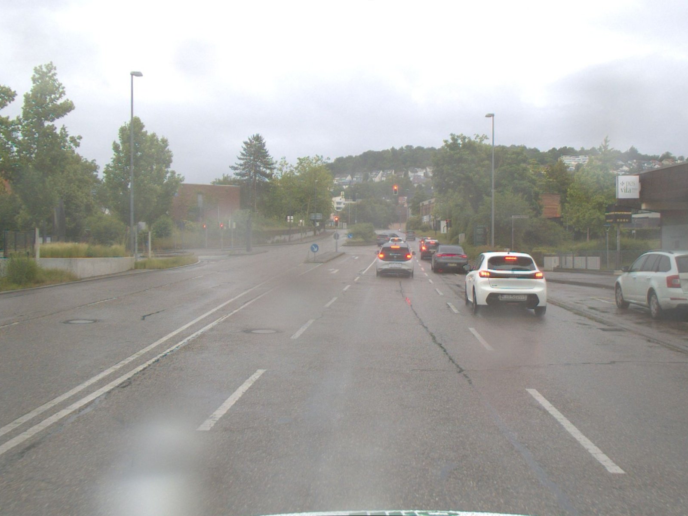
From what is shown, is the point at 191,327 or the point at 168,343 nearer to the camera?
the point at 168,343

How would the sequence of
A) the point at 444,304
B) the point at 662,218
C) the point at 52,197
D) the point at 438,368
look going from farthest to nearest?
the point at 662,218, the point at 52,197, the point at 444,304, the point at 438,368

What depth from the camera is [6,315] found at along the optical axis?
48.7ft

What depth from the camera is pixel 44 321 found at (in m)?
13.4

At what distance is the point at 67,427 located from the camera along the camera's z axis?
19.6 feet

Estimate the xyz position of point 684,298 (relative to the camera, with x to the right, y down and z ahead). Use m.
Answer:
(7.15, 0.81, 14.34)

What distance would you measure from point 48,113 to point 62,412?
2117 centimetres

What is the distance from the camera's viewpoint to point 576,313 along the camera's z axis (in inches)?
636

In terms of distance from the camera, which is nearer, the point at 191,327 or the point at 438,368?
the point at 438,368

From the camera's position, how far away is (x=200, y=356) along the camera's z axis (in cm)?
977

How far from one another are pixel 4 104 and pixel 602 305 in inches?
685

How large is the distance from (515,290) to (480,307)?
34.0 inches

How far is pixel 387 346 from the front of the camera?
10785mm

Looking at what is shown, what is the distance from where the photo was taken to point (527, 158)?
59150mm

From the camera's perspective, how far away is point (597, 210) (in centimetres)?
6140

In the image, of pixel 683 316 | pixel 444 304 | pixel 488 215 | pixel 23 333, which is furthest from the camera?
pixel 488 215

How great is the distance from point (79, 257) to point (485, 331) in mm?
19152

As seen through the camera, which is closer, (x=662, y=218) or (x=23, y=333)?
(x=23, y=333)

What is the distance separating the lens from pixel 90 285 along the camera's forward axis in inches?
908

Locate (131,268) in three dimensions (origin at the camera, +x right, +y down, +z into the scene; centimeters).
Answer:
(-1021, 50, 3373)

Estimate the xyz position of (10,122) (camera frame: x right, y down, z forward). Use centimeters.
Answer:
(-1131, -439, 2399)

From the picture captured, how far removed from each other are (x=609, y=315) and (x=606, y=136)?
5247cm

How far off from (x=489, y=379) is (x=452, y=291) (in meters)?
14.8
